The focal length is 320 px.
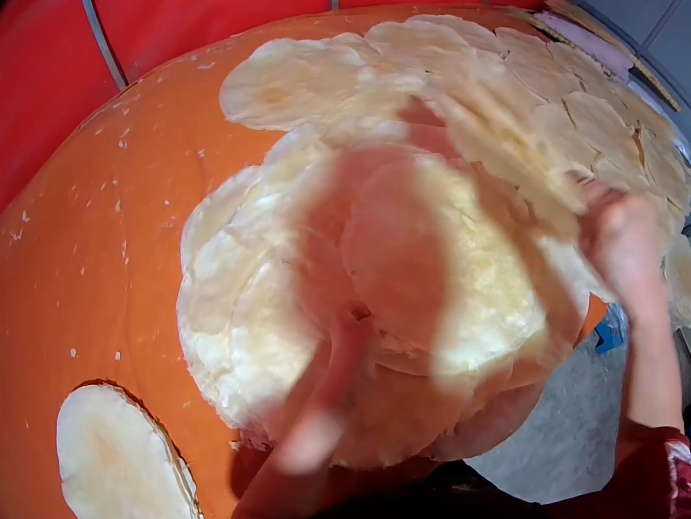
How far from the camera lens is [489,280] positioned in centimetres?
46.2

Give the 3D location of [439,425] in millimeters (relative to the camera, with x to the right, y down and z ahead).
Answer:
(119, 222, 365)

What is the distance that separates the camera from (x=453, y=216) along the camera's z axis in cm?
51.1

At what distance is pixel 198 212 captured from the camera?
0.508m

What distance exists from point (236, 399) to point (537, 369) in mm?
449

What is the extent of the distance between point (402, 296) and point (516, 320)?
7.33 inches

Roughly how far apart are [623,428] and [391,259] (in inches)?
15.58

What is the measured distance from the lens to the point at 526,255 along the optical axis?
19.20 inches

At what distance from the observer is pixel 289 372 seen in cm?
41.0

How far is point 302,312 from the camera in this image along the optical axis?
1.447 ft

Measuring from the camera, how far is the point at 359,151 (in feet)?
1.778

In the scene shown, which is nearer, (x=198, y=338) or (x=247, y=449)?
(x=247, y=449)

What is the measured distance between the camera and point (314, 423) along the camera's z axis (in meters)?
0.285

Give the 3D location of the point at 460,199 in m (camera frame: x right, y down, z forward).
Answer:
(0.199, -0.109, 0.525)

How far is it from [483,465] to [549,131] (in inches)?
51.80

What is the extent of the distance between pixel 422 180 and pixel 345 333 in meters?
0.324

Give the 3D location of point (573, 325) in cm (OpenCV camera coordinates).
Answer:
(39.2, 11.2, 43.5)

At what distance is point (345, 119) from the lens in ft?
2.027

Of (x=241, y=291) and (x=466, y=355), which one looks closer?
(x=466, y=355)

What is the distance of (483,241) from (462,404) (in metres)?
0.271

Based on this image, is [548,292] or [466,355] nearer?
[466,355]
